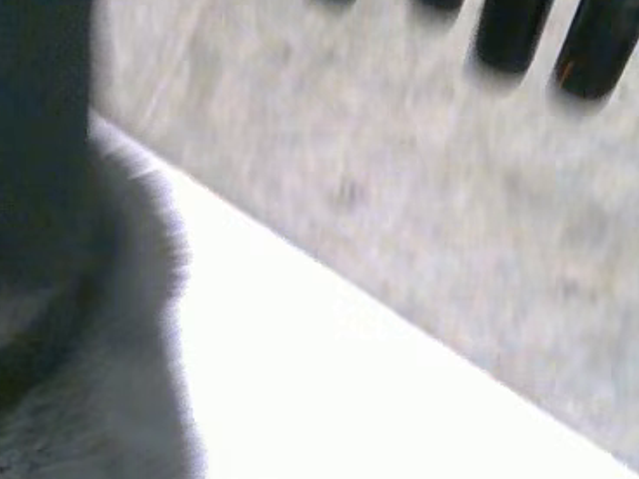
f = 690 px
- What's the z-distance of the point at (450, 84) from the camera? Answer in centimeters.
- around 56.4cm
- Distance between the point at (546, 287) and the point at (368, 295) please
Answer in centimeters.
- around 15.5cm
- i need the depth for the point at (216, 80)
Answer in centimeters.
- around 62.9cm
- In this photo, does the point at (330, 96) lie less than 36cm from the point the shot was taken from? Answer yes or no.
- no
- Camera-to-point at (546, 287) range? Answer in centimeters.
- around 57.8cm
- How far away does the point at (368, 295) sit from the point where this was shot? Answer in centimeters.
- around 62.8cm
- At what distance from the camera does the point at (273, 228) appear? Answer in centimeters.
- around 64.3cm
